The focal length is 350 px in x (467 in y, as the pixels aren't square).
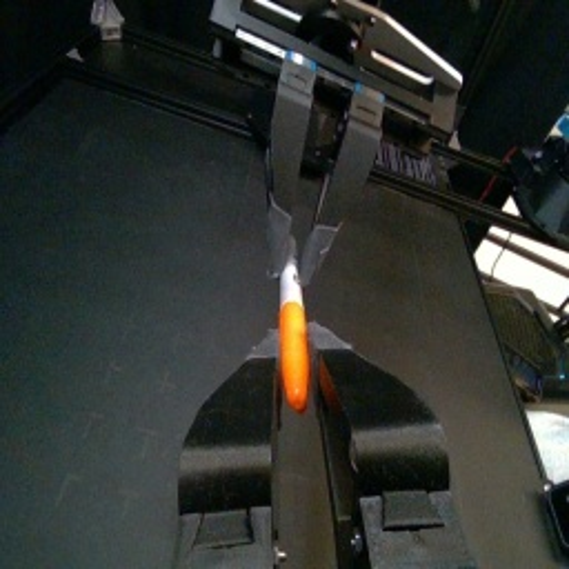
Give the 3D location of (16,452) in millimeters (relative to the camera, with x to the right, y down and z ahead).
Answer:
(-218, 100, 281)

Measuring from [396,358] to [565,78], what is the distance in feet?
2.052

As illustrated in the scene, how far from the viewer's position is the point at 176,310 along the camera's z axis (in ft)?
1.287

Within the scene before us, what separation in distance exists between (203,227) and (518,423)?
44.6 centimetres

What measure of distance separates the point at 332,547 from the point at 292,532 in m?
0.037

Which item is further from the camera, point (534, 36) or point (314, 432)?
point (534, 36)

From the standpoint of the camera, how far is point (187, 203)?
491 millimetres

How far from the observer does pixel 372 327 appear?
45.3cm

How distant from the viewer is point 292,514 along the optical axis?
0.310m

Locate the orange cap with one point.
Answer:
(296, 361)

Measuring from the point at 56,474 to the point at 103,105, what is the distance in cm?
45.7

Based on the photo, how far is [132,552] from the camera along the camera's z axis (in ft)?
0.872

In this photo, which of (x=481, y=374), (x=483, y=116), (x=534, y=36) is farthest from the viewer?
(x=483, y=116)

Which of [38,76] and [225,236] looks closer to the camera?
[225,236]

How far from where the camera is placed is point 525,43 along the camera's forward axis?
66.9 centimetres

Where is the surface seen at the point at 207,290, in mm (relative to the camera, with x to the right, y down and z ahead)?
(-91, 1, 418)

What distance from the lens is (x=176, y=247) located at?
1.446 ft

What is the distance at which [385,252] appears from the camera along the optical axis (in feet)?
1.787
